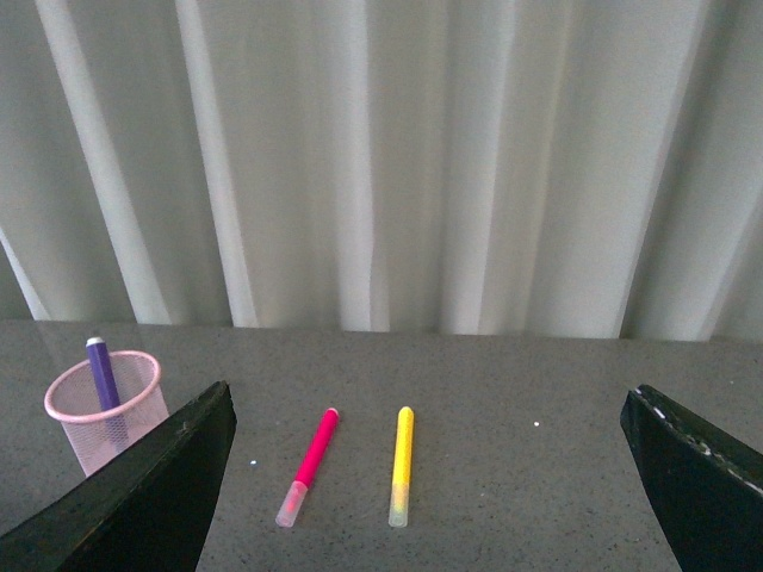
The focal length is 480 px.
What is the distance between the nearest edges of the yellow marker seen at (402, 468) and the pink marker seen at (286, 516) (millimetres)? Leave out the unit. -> 62
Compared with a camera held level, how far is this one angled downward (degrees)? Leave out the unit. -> 28
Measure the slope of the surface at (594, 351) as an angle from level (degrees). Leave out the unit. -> 0
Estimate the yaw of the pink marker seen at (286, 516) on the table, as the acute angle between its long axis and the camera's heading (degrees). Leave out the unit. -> 14
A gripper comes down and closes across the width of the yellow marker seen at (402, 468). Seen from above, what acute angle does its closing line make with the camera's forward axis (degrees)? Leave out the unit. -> 84
